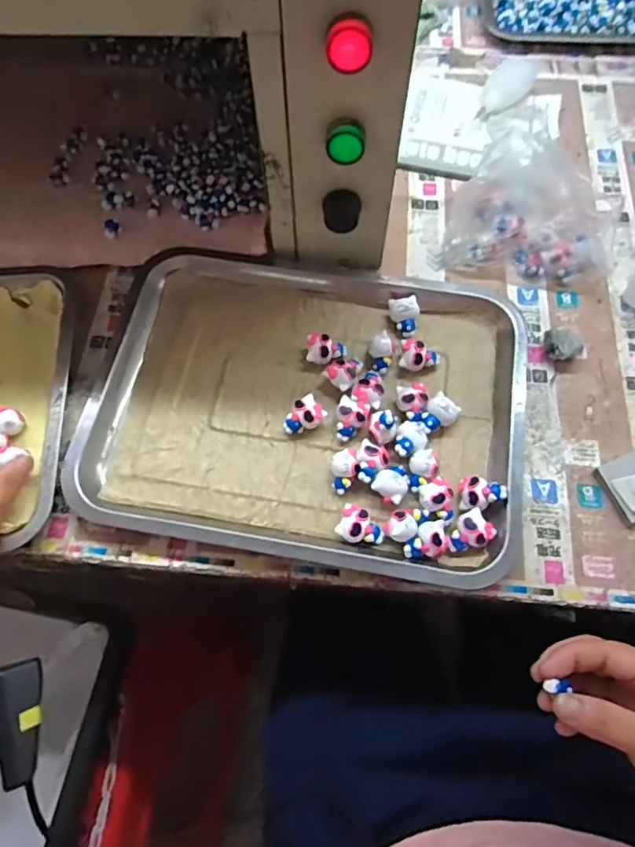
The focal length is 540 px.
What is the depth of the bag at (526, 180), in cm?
49.7
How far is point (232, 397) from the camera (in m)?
0.444
